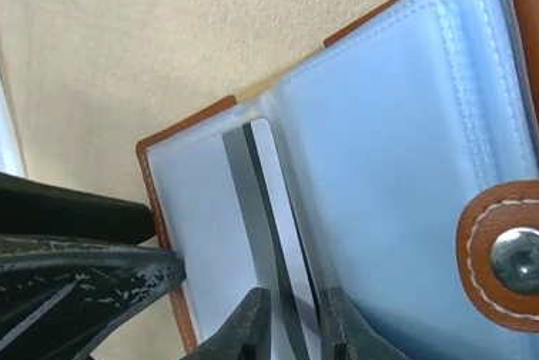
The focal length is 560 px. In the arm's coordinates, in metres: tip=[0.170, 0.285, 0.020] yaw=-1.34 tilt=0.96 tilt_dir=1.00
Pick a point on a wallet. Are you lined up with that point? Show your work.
Wallet: pixel (362, 172)
Where the gripper would land if it went straight down: (297, 299)
Offset right in the picture ~ 0.026 m
Offset up in the picture ~ 0.037 m
Picture right, in the arm's axes = (cos(yaw), sin(yaw)) = (cos(-1.34), sin(-1.34)) = (0.229, -0.973)
Picture up, in the arm's axes = (-sin(yaw), cos(yaw)) = (0.973, 0.229)
Move = offset right * picture right + offset up * picture up = 0.026 * (0.229, -0.973) + 0.037 * (0.973, 0.229) = (0.042, -0.017) m
Target = tip + move = (0.170, 0.285) + (0.042, -0.017) = (0.212, 0.268) m
Distance to move = sqrt(0.042**2 + (-0.017)**2) = 0.045 m
Lined up (within 0.02 m)? 0.045 >= 0.02, so no
